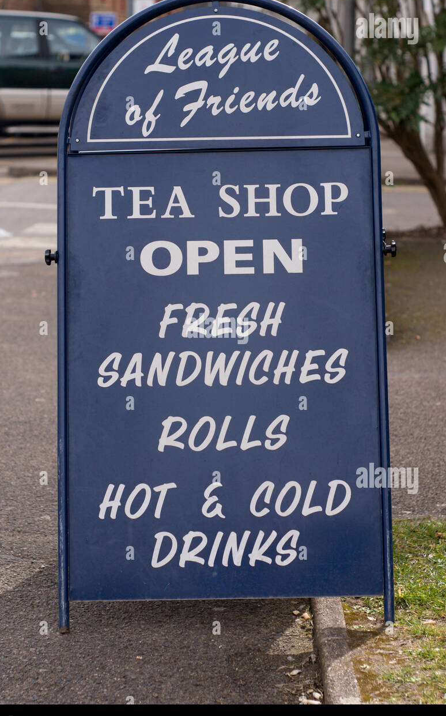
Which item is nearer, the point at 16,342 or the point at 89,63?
the point at 89,63

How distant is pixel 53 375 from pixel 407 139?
5.90m

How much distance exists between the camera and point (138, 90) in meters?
3.27

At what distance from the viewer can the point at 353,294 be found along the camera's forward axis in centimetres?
331

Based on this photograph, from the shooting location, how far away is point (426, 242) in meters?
10.9

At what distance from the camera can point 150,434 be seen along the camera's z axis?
3.35m

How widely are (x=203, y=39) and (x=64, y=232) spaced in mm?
775

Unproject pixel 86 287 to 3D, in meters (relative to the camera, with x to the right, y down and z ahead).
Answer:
(-0.45, -0.23, 3.32)

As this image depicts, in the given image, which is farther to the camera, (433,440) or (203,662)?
(433,440)

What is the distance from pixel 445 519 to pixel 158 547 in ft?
4.86

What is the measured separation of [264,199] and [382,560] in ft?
4.14

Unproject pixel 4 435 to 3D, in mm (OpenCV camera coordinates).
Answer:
(-1204, 427, 5498)

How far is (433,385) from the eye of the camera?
636 centimetres

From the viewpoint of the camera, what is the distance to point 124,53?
326cm

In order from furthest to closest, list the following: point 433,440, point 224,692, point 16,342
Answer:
point 16,342 > point 433,440 > point 224,692

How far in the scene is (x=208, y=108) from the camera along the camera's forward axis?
3.28m

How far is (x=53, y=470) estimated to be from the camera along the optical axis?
4973 mm

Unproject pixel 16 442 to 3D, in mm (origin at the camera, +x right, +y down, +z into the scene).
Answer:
(-1114, 455, 5385)

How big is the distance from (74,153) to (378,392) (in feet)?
4.20

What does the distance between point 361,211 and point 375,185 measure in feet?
0.31

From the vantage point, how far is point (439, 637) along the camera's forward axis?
3268mm

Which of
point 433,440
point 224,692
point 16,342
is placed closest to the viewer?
point 224,692

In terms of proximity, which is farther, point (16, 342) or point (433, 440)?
point (16, 342)
